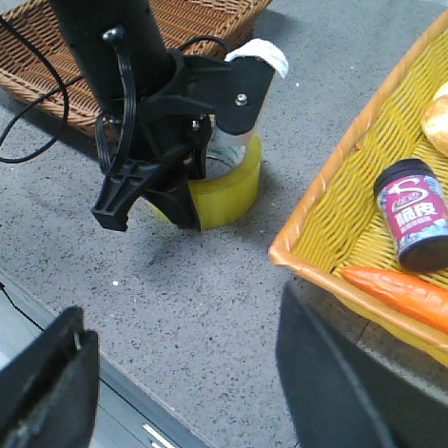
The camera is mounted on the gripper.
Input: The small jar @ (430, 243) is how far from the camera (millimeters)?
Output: approximately 332mm
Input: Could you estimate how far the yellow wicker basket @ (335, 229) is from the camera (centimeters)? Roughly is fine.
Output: approximately 36cm
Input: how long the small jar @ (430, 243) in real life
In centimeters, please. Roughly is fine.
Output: approximately 9cm
